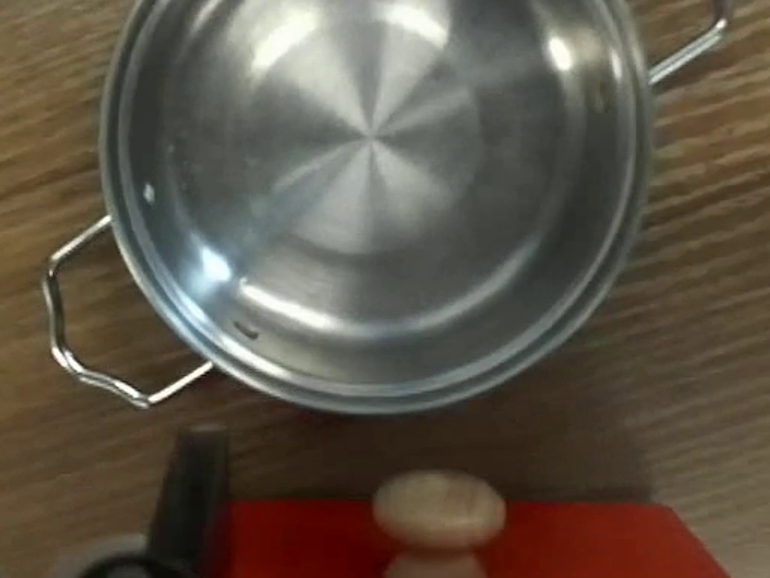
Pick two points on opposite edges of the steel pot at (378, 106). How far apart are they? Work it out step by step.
True size ≈ 9.9 cm
Edges: (101, 126), (651, 142)
Size in the image = √((651 − 101)² + (142 − 126)²) = 550 px
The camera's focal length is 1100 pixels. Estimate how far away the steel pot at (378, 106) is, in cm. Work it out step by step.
Distance from the camera = focal length × true size ÷ size in the image = 1100 × 9.9 ÷ 550 = 19.8 cm
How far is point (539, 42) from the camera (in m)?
0.20
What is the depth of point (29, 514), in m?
0.25
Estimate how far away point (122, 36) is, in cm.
20.1
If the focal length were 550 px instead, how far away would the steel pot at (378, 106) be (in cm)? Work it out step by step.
Distance from the camera = focal length × true size ÷ size in the image = 550 × 9.9 ÷ 550 = 9.9 cm
